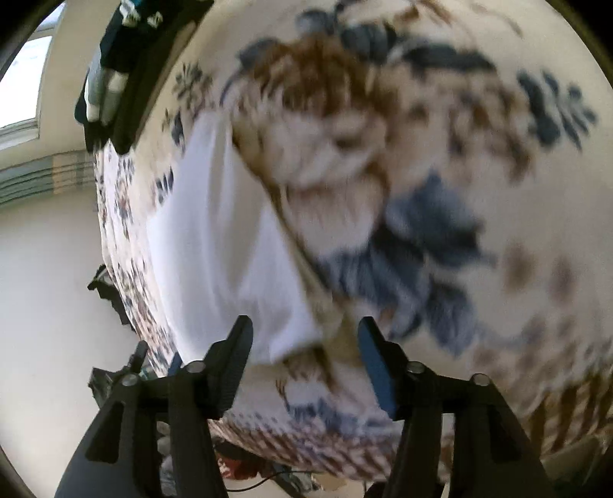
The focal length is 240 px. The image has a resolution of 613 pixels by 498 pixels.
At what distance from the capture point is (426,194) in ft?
0.45

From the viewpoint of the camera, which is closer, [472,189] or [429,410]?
[429,410]

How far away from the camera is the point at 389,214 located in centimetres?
15.4

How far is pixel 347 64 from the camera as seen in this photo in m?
0.14

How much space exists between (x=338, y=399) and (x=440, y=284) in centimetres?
16.0

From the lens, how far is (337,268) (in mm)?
186

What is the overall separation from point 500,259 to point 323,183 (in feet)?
0.47

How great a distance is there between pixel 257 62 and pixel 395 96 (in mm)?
159

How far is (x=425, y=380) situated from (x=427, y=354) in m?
0.11

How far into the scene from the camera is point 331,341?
0.20 meters

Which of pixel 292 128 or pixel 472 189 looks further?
pixel 292 128

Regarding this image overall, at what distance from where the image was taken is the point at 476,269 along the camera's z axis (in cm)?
12.5

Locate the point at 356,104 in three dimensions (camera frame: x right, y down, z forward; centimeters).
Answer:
(4.0, -11.7, 14.6)

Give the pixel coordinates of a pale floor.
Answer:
[46,268]

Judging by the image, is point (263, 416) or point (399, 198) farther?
point (263, 416)

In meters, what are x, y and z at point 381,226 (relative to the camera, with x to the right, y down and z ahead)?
(0.055, -0.023, 0.159)

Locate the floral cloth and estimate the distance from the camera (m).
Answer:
(460,153), 0.115 m

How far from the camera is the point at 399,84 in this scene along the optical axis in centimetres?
12.3

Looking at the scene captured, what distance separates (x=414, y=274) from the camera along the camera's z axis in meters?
0.15
